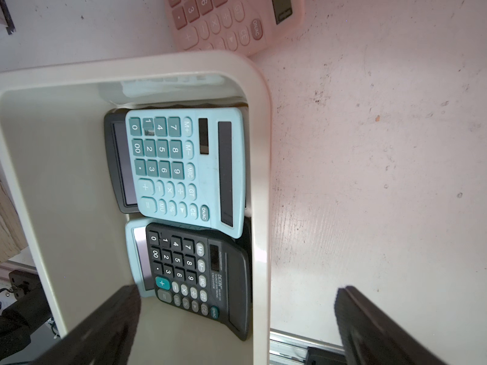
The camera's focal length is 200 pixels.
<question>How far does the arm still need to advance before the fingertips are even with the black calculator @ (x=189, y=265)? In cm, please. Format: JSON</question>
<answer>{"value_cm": 12.1}</answer>
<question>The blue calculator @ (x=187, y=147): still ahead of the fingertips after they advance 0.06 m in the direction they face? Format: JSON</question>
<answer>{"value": true}</answer>
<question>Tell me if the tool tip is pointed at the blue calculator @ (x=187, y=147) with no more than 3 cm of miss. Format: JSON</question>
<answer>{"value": false}</answer>
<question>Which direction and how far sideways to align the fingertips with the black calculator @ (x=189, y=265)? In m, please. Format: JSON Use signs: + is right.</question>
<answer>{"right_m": -0.066}</answer>
